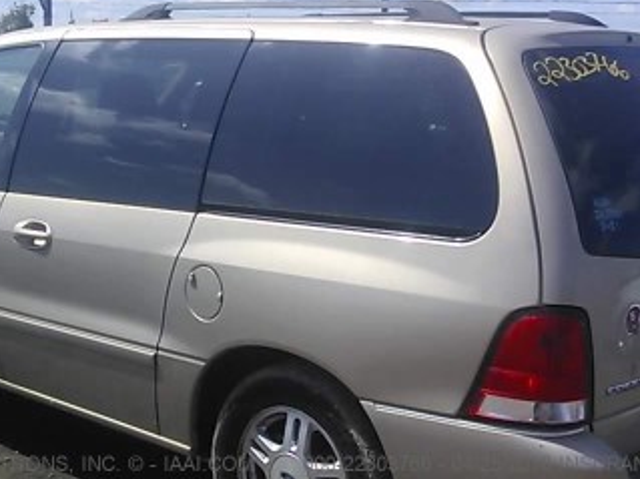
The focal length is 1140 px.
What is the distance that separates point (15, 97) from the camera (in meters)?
4.67

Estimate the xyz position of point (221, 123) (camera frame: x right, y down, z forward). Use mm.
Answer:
(-336, -398, 3888)

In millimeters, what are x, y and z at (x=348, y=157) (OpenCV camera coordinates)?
(86, -255, 3532)

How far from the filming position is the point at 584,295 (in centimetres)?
310

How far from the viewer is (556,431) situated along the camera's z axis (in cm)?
310

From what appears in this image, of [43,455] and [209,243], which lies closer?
[209,243]

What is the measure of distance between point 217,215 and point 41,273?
90 centimetres

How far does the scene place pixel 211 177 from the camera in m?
3.85

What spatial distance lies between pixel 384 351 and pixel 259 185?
0.77 meters

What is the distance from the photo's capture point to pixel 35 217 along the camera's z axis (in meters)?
4.33

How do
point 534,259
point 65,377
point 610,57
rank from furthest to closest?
point 65,377, point 610,57, point 534,259

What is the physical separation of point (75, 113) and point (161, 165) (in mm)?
571

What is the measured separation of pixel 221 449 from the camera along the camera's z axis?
3815 mm

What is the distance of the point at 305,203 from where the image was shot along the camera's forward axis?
141 inches

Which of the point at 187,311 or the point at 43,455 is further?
the point at 43,455

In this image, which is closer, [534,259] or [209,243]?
[534,259]

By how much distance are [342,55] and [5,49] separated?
6.06ft

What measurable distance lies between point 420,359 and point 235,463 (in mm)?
917

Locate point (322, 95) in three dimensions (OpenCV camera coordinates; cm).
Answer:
(1, -47, 367)

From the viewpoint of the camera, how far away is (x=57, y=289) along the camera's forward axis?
13.9ft

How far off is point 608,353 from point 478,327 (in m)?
0.37

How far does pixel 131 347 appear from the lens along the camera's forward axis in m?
3.99

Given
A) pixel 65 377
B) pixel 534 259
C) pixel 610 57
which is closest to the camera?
pixel 534 259
